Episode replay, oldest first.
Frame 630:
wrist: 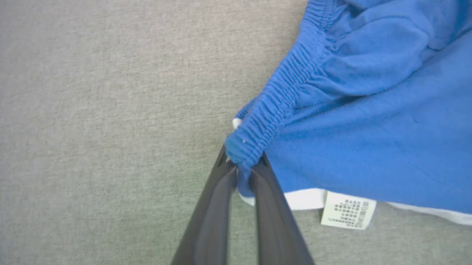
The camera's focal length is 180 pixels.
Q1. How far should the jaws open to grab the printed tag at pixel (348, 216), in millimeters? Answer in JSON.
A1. {"value_mm": 21}

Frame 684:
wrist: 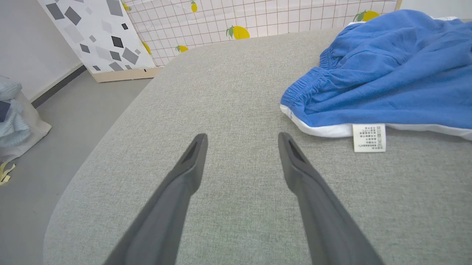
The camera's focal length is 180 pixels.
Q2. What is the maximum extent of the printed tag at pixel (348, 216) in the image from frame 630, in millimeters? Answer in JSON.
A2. {"value_mm": 30}

